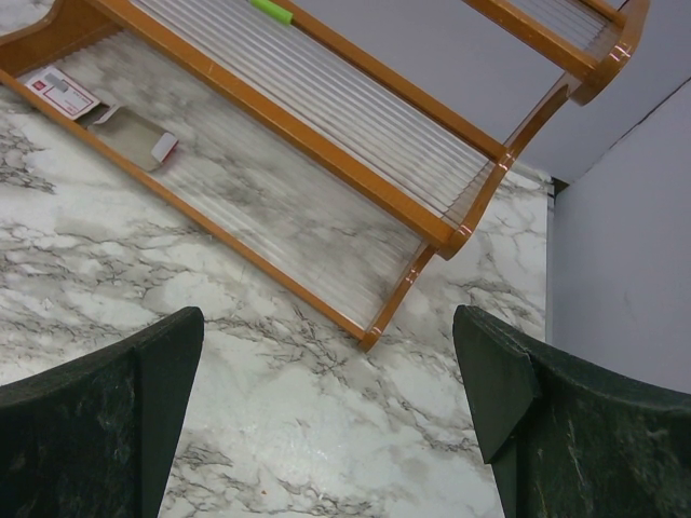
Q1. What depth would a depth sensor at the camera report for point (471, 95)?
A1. 59.5 cm

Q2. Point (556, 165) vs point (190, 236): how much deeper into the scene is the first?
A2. 23.4 cm

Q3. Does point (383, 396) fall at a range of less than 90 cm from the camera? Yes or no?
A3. Yes

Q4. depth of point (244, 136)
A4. 51.6 cm

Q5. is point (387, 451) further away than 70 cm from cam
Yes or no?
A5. No

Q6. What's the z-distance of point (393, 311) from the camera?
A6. 41.4 cm

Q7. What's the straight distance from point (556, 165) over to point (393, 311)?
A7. 43.0 cm

